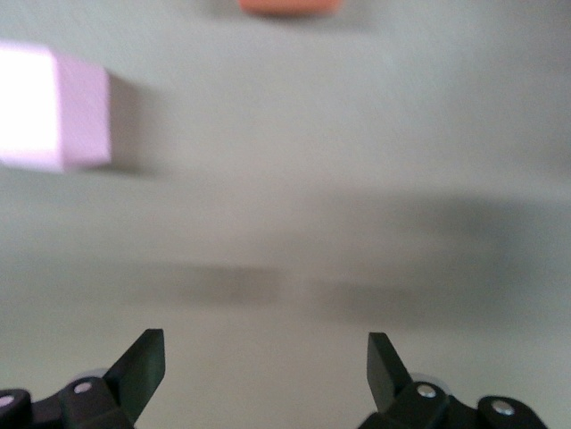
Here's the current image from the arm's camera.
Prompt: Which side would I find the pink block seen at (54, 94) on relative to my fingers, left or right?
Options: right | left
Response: left

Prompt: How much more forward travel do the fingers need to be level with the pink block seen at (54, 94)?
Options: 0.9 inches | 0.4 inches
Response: 0.9 inches

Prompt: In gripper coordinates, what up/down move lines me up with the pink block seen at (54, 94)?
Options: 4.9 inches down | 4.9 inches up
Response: 4.9 inches up

